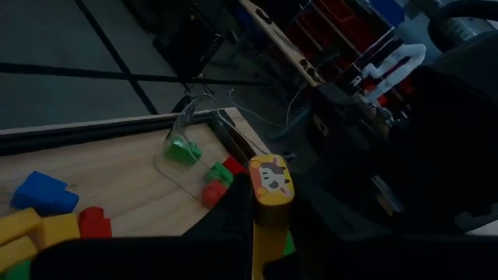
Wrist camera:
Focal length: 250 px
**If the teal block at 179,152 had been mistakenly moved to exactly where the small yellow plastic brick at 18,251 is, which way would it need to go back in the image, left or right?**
Right.

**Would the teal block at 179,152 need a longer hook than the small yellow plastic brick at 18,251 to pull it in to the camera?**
Yes.

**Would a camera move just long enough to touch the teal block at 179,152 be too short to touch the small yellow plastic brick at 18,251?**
No.

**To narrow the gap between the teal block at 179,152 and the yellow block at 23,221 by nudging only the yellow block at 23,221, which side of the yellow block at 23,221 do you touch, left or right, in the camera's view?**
Left.

